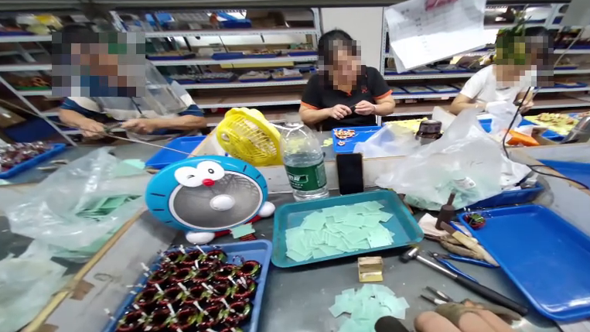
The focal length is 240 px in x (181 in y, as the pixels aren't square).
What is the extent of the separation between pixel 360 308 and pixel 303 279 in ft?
0.481

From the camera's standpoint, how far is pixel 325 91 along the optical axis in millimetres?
1319

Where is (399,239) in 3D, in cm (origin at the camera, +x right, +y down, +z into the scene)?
(23.6, 22.1, 50.1)

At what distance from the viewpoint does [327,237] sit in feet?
1.798

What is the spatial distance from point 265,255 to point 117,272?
262mm

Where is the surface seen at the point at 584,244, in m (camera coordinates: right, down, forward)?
(0.671, 0.230, 0.399)

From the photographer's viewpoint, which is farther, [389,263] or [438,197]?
[438,197]

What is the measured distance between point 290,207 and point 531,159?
2.347ft

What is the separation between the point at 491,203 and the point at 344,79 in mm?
976

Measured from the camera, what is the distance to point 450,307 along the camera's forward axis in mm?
153

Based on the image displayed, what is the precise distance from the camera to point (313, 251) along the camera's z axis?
1.735 feet

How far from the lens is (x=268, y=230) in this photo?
25.56 inches

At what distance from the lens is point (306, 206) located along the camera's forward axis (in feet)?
2.231

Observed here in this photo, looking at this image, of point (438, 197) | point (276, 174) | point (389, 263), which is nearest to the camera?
point (389, 263)

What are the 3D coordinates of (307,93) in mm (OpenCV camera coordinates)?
(82, -485, 1401)

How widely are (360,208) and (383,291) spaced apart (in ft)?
0.944

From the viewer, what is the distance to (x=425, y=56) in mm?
344

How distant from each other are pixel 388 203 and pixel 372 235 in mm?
148

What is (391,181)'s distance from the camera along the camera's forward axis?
0.513 m

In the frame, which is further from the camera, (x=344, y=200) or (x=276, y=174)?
(x=276, y=174)

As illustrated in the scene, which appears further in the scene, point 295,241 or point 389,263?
point 295,241

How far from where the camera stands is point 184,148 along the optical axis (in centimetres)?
141.1

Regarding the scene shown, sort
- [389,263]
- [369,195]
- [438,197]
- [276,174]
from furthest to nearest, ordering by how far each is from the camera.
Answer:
[276,174] > [369,195] > [438,197] > [389,263]
